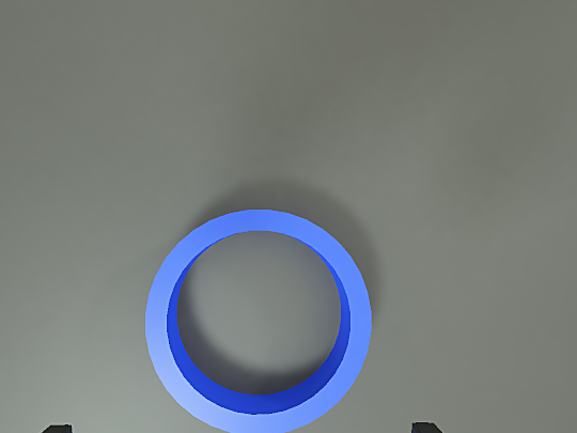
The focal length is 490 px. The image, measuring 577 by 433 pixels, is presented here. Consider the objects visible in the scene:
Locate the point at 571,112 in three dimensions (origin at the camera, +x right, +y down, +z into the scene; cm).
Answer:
(13.4, -4.9, 23.5)

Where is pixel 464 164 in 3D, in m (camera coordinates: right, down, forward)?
(0.082, -0.024, 0.231)

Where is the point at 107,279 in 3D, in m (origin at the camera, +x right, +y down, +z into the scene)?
(-0.083, 0.029, 0.220)

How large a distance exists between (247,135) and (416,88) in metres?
0.082

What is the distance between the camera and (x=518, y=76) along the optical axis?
23.4 cm

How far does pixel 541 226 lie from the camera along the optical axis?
233mm

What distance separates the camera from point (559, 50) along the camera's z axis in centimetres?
23.6

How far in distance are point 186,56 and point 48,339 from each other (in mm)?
144

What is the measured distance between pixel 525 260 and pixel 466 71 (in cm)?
9.3

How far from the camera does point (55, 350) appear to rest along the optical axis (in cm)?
21.8

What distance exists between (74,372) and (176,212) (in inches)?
3.40

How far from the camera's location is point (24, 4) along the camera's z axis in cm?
22.1

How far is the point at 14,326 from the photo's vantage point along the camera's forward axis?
0.217m

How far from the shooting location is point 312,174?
227 millimetres

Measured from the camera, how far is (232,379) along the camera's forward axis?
222mm

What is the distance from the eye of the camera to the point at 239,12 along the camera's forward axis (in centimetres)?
22.7

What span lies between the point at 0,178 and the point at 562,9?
0.895ft
